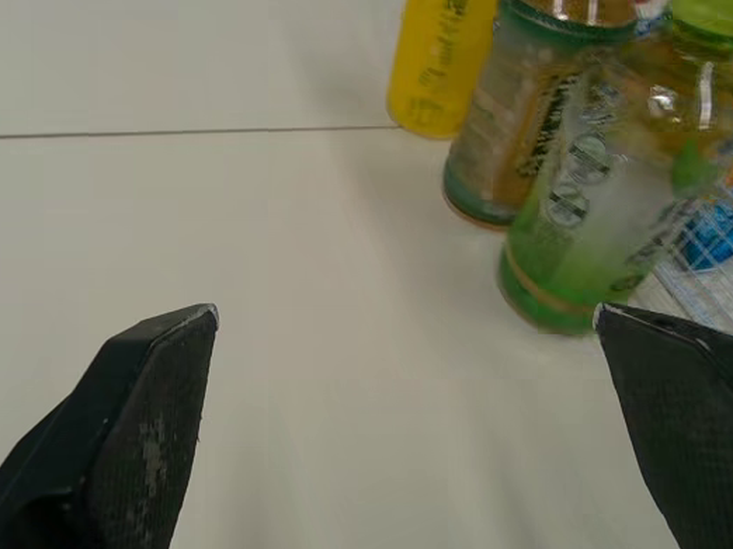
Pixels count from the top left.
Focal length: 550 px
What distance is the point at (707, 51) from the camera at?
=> 17.6 cm
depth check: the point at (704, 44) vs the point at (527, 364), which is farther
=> The point at (527, 364)
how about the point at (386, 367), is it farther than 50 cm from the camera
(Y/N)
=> N
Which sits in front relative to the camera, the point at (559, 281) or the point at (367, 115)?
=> The point at (559, 281)
